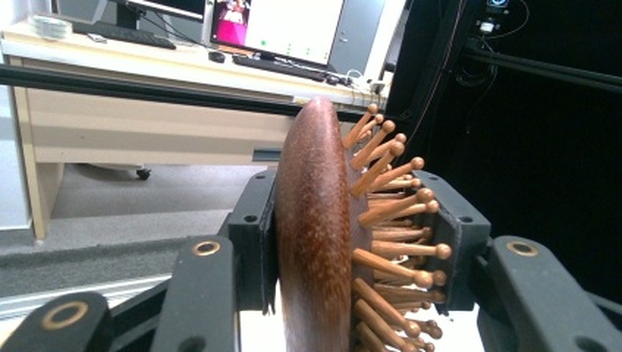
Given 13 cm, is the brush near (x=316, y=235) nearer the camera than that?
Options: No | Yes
Yes
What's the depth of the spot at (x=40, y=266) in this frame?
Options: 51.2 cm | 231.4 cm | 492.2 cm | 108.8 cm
108.8 cm
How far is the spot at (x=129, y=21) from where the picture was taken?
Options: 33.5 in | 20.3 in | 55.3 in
55.3 in
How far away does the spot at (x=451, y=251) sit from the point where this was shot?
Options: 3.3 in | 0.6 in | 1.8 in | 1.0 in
3.3 in
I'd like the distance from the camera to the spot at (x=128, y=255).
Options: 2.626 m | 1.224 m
1.224 m
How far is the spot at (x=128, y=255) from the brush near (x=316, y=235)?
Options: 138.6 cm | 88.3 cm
138.6 cm
